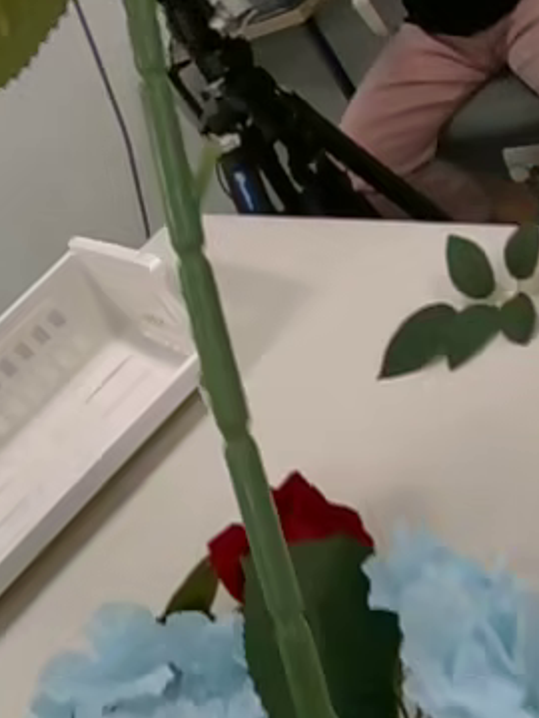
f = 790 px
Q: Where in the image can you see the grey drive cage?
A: I can't see the grey drive cage here.
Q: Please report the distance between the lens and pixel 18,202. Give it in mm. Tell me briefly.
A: I'd say 2351 mm.
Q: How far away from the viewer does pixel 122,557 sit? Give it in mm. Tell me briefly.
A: It's 622 mm away.
